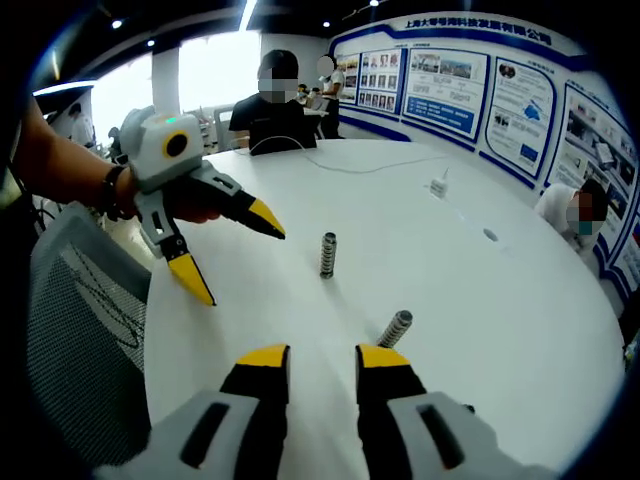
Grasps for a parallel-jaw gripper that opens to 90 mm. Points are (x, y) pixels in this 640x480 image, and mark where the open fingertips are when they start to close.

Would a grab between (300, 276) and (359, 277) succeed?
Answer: No

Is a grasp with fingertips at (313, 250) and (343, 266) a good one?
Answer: Yes

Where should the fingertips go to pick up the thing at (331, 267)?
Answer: [[311, 256], [344, 259]]

